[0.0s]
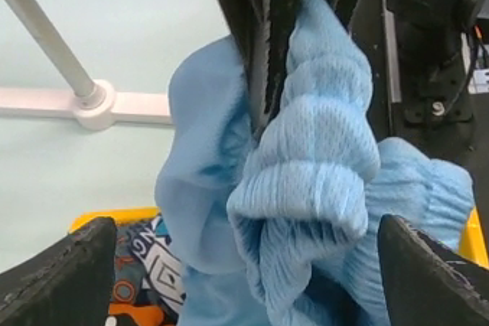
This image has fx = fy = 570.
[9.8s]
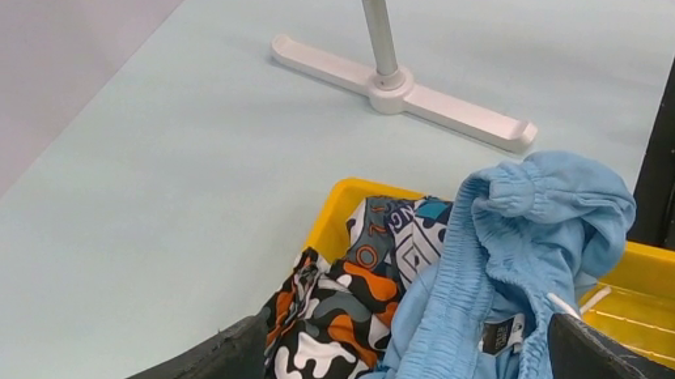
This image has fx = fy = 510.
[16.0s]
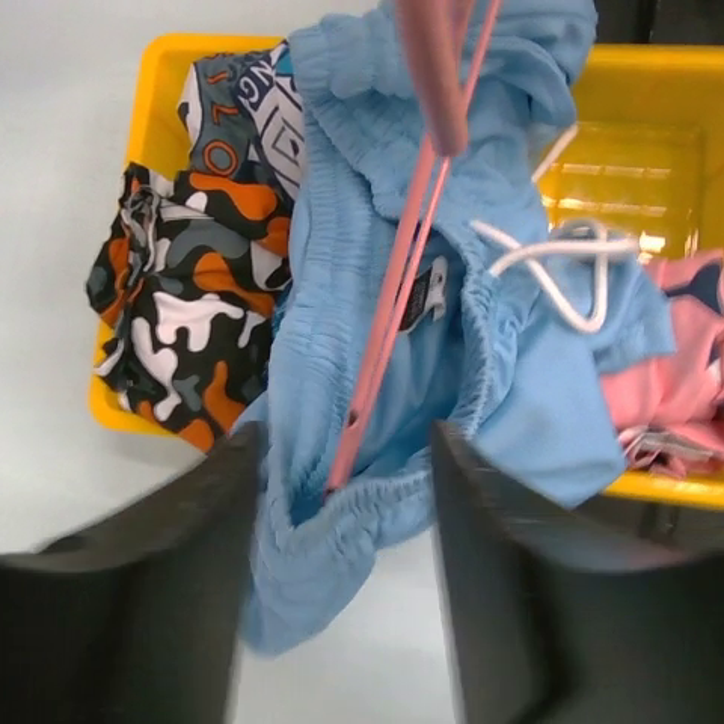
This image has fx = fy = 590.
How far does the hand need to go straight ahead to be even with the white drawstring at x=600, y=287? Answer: About 13.2 centimeters.
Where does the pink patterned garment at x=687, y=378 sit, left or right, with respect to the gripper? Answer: Right.
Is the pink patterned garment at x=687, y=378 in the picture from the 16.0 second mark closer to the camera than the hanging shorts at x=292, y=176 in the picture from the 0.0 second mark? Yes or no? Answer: No.
